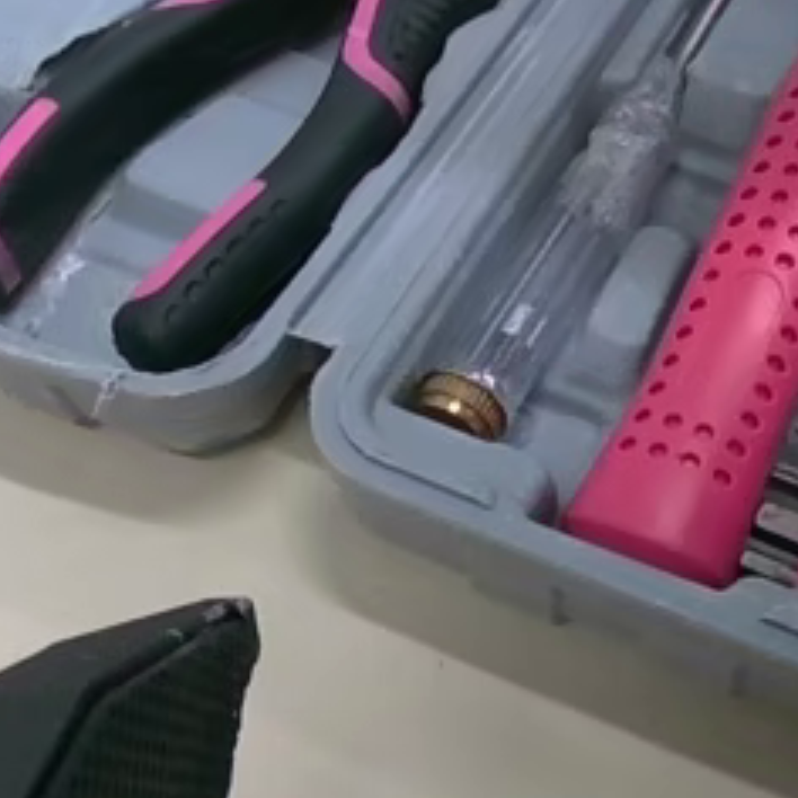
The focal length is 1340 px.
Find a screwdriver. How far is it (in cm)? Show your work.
Position in the image: (606, 194)
Edge pixels: (576, 162), (646, 209)
Apparent size = sqrt((646 - 576)**2 + (209 - 162)**2) = 84 px
Real size ~ 1.3 cm
Depth = focal length * real size / apparent size = 1340 * 1.3 / 84 = 20.7 cm
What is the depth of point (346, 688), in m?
0.169
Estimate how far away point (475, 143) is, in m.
0.204
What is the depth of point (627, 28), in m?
0.220
